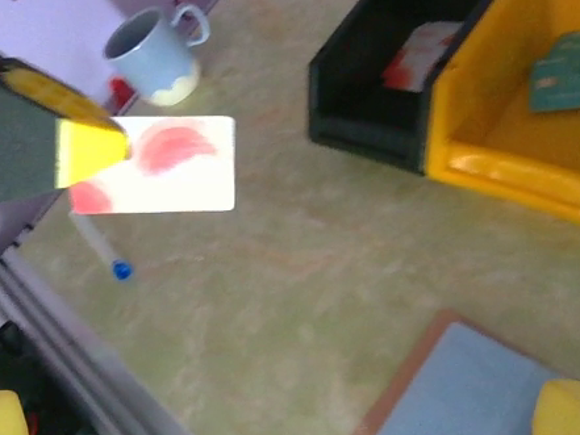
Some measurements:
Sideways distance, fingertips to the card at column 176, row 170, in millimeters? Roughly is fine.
50 left
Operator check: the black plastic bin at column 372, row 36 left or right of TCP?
right
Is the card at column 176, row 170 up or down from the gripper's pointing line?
down
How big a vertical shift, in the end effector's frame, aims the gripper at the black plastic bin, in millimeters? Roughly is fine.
24 up
